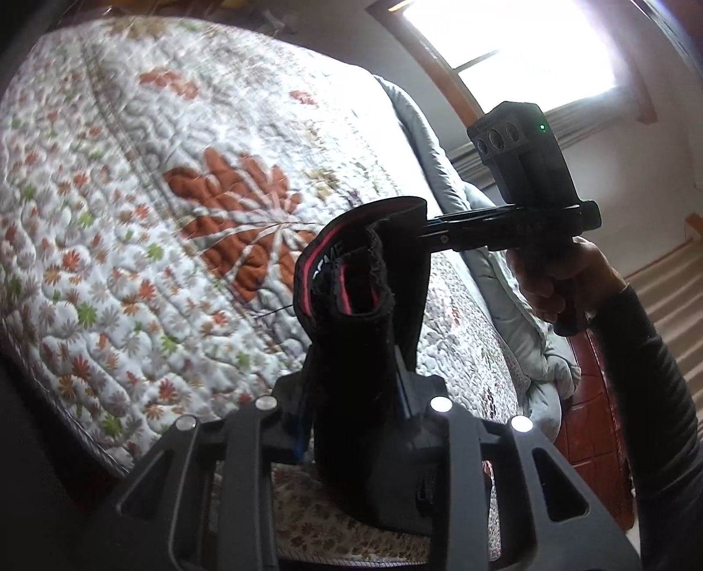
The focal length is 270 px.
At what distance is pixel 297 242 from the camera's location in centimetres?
27.5

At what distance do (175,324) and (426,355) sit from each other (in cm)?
38.0

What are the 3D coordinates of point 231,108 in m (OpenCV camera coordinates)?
(-0.150, -0.223, 0.254)

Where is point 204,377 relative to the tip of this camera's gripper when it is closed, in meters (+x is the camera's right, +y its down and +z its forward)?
(-0.098, 0.024, 0.021)

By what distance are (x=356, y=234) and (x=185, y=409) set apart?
6.49 inches

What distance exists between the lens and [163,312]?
14.4 centimetres

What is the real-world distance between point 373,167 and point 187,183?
19.78 inches

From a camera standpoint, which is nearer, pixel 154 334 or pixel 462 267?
pixel 154 334

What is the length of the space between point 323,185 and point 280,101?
0.182 meters

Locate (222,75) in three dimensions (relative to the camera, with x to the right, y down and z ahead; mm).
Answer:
(-185, -301, 258)

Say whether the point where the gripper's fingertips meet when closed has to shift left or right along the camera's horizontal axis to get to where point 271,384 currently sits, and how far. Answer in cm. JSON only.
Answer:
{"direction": "left", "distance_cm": 6.3}

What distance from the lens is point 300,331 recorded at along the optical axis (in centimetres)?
23.6

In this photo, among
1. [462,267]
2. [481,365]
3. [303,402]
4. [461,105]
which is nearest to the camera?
[303,402]

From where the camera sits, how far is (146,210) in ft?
0.494

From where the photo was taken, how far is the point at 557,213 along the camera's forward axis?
137 mm

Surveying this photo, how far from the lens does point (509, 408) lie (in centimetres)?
79.5

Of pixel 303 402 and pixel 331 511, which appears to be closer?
pixel 303 402

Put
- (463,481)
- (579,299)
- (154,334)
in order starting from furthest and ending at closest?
(579,299) > (154,334) > (463,481)

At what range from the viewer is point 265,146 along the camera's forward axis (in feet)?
0.931

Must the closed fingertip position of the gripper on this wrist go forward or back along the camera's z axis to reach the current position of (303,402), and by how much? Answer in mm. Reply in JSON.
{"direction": "back", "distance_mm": 41}

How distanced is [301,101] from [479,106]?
1.922 meters

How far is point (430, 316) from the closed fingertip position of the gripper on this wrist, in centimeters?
39.6

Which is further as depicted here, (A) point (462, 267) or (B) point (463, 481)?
(A) point (462, 267)

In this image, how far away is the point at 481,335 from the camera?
791 millimetres

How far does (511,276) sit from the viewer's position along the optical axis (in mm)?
1079

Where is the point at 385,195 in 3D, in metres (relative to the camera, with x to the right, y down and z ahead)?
(0.076, -0.214, 0.593)

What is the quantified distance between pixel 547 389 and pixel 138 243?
4.583 feet
